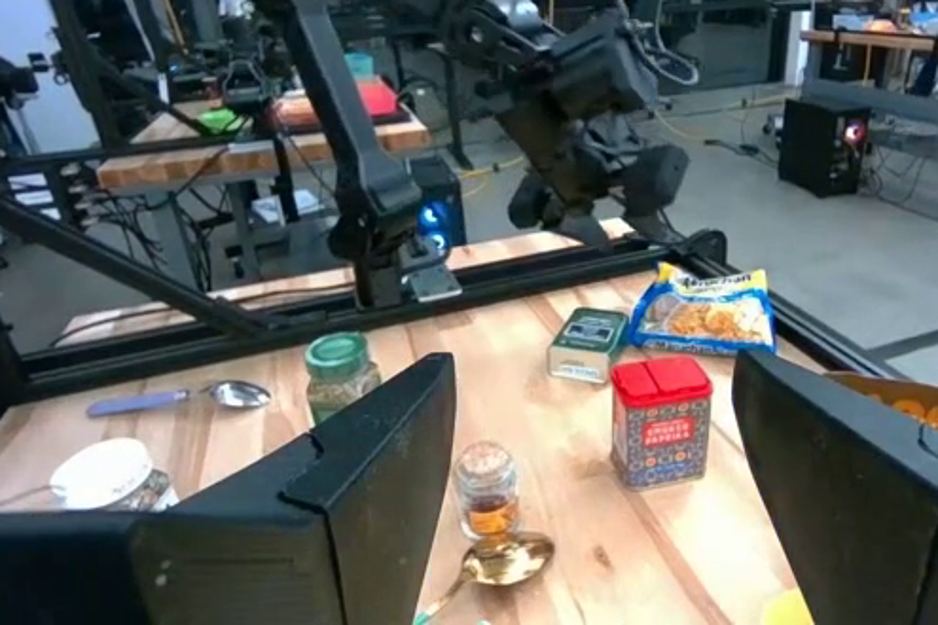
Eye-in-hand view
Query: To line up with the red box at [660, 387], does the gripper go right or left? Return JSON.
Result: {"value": "right"}
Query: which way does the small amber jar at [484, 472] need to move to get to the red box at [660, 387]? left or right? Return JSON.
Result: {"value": "right"}
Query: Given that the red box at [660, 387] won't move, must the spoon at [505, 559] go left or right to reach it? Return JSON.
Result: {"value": "right"}
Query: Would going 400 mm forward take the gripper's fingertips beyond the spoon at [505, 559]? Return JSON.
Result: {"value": true}
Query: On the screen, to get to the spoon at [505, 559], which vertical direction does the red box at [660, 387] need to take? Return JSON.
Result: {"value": "down"}
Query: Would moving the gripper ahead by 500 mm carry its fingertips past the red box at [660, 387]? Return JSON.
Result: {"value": true}
